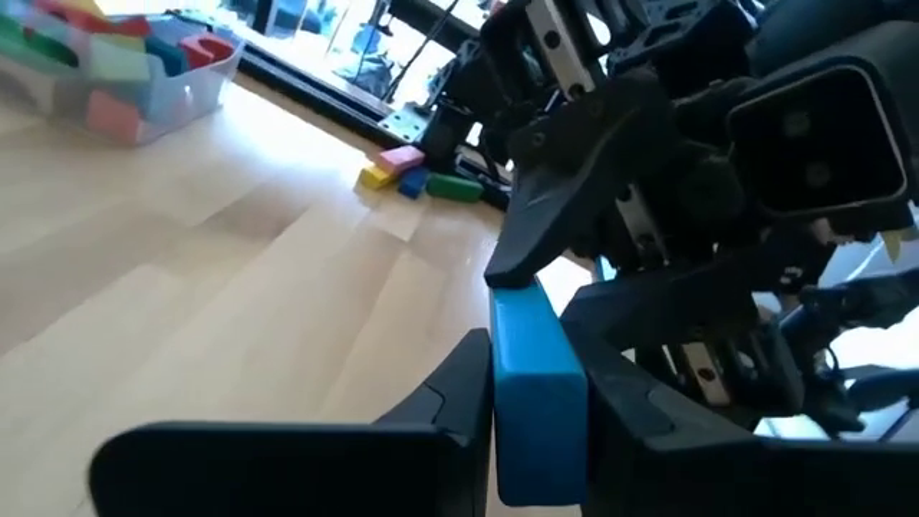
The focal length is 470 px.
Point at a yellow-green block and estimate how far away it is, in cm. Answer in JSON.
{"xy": [117, 50], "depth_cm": 32.7}
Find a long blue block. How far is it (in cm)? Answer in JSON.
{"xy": [540, 379], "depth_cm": 7.5}
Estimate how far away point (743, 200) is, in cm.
15.8
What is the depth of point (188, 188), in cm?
36.6
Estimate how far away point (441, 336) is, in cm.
37.2
